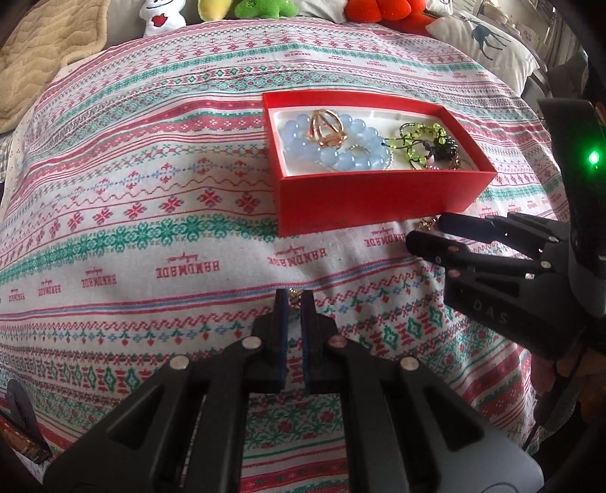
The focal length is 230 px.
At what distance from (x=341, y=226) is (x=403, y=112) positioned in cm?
12.7

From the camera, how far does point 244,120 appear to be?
20.6cm

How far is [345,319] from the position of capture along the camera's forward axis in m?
0.134

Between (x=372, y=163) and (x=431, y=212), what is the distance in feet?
0.229

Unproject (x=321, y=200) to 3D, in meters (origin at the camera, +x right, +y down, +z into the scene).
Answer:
(0.016, -0.022, 0.130)

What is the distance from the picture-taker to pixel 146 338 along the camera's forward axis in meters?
0.111

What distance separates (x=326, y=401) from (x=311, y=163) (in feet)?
0.449

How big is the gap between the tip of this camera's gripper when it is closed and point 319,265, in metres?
0.031

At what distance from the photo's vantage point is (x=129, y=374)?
96mm

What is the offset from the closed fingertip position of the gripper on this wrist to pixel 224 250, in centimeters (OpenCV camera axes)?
(-4.1, -2.8, 0.7)

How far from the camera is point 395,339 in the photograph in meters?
0.127

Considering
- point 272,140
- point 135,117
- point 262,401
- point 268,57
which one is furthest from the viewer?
point 268,57

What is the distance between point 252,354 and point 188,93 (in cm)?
25.5

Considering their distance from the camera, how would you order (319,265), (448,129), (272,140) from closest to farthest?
(272,140)
(319,265)
(448,129)

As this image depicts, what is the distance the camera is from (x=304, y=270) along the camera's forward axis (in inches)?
5.81

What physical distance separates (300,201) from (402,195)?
2.64 inches

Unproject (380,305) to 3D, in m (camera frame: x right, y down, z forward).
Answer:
(0.056, 0.042, 0.139)

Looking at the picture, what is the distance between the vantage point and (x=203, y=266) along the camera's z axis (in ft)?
0.429

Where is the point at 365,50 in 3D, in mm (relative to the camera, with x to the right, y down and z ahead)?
(132, -343, 305)

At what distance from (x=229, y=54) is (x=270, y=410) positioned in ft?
1.383

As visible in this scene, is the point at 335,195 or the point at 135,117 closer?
the point at 335,195

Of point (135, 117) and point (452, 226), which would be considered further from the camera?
point (135, 117)

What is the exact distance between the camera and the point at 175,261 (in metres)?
0.129

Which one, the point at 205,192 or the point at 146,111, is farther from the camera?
the point at 146,111

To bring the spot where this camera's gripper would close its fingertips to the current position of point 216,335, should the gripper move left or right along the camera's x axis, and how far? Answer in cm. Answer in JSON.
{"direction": "left", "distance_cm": 4.2}

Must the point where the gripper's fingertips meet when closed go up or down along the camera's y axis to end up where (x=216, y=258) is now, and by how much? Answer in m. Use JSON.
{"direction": "up", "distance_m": 0.023}

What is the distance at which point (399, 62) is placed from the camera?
310mm
